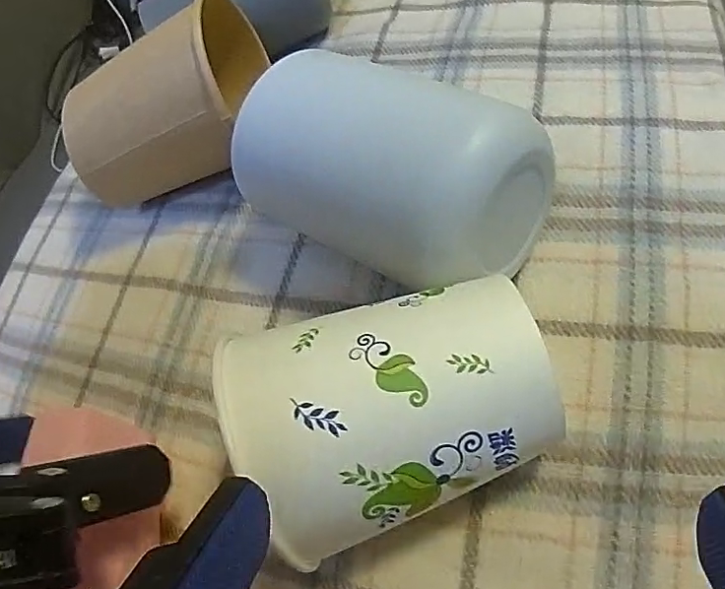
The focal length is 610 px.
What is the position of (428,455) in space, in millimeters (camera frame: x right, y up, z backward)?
(15, -39, -143)

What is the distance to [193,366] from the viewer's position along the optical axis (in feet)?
0.806

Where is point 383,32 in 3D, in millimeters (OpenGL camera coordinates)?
(7, 153, -334)

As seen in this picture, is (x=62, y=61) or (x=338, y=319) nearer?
(x=338, y=319)

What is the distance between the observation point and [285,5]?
317 millimetres

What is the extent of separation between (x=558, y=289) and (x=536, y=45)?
0.496ft

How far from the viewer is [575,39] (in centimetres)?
28.2

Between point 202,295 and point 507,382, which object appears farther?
point 202,295

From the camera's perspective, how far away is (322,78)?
0.669 ft

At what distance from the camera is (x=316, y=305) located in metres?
0.241

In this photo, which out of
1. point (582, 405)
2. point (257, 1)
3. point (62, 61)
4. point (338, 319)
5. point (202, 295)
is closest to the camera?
point (338, 319)

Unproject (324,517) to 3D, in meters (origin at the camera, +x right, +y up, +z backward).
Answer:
(-0.011, -0.054, -0.142)

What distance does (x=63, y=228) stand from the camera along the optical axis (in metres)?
0.335

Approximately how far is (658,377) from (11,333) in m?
0.322

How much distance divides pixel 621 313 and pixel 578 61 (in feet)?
0.478

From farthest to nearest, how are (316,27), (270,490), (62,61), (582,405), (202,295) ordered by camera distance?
1. (62,61)
2. (316,27)
3. (202,295)
4. (582,405)
5. (270,490)

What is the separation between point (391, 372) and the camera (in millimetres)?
145

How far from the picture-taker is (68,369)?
0.892 feet

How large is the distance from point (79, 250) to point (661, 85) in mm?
314

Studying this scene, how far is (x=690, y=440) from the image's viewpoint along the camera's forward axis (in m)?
0.165

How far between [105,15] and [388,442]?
104.7 centimetres

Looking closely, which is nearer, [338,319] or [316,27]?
[338,319]

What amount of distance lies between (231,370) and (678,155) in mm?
194
